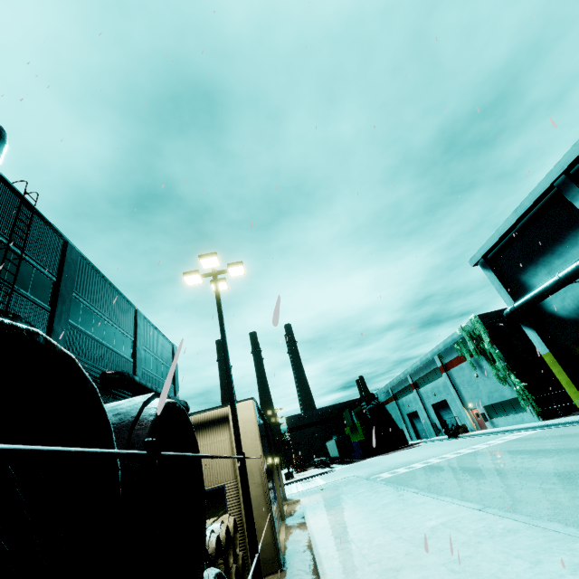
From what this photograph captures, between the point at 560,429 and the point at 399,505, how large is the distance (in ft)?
59.2

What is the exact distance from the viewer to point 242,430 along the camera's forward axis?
10.6 m

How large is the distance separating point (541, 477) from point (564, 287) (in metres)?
16.9

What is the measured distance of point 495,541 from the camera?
253 inches

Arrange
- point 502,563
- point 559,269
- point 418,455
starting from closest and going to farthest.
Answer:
point 502,563, point 559,269, point 418,455

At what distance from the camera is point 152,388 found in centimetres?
1928

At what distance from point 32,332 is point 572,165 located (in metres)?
29.2

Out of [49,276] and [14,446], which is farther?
[49,276]

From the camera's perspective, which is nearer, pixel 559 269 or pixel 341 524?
pixel 341 524

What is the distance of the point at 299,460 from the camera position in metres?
55.5

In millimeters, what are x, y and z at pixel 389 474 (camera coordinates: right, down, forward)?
(7834, 14499, 22688)

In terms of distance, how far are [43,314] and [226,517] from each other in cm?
1135

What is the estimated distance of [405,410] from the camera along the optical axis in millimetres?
54781

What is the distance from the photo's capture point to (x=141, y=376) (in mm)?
20297

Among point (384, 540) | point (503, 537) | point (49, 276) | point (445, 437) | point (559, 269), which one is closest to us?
point (503, 537)

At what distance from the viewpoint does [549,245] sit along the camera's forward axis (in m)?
23.0

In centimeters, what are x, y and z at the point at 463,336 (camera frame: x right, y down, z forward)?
(2085, 569, 3466)

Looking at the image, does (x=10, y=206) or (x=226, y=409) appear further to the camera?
(x=10, y=206)

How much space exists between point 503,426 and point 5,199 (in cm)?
4402

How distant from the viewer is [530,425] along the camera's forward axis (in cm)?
2575

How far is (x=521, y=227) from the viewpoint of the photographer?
25031 millimetres

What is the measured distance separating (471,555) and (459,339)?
111ft

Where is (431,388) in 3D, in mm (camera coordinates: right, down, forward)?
(21672, 15163, 44312)
